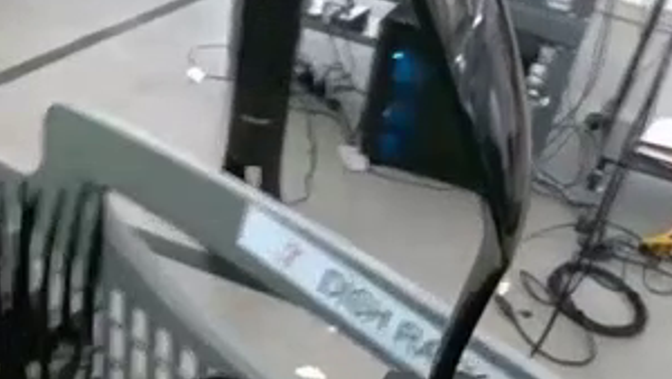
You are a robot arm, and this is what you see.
* **farthest of the point at (117,7) and the point at (144,310):** the point at (117,7)
* **sensor-to-point at (339,79) distance:** 2.82 metres
* **lens-to-point at (32,137) distance:** 2.10 metres
* **the point at (520,16) range from camera:** 2.26 metres
* **the point at (561,66) distance from the point at (32,137):** 1.61 metres
